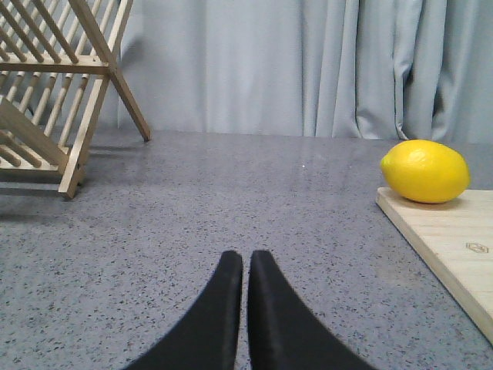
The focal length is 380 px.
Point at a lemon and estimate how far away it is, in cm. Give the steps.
Pixel: (424, 169)
Opposite edges: (425, 140), (425, 202)
Apparent span = 202 - 140 = 62 px
True span ≈ 6.3 cm
Distance from the camera = focal length * true span / apparent span = 380 * 6.3 / 62 = 38.6 cm
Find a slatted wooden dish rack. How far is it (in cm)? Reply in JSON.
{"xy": [72, 62], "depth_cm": 48.8}
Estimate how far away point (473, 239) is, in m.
0.333
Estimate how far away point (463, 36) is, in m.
0.692
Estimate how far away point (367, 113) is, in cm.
75.6
